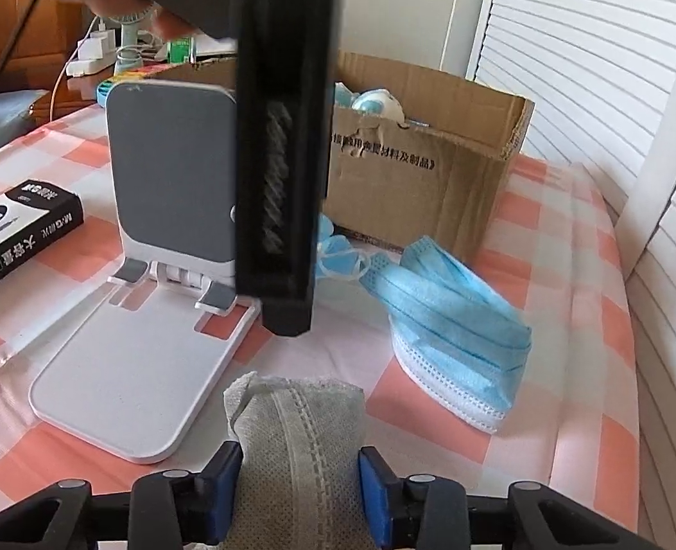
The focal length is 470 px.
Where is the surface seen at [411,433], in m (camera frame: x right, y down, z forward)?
(0.031, 0.064, 0.187)

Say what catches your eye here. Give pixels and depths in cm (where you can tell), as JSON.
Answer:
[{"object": "checked cloth", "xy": [562, 418], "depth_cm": 20.2}, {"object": "grey mesh sachet", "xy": [298, 463]}, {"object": "white phone stand", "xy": [164, 315], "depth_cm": 21.9}]

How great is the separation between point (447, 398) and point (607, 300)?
0.559 feet

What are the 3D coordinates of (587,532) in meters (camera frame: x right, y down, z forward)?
(0.045, 0.043, 0.067)

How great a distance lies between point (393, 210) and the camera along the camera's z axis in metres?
0.28

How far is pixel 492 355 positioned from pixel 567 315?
0.13m

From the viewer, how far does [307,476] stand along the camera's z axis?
0.406 ft

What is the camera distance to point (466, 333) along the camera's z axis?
6.62 inches

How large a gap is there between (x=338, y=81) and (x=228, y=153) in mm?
365

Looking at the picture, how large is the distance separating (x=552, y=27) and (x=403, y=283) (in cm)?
65.7

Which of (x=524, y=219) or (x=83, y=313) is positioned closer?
(x=83, y=313)

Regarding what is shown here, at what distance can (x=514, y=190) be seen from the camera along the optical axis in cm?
40.6

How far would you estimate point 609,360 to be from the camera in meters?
0.24

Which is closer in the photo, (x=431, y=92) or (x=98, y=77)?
(x=431, y=92)

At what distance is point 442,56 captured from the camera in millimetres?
1021

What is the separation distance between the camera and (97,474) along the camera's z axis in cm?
15.0

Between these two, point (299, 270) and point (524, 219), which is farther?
point (524, 219)

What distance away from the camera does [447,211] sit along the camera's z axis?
0.26m
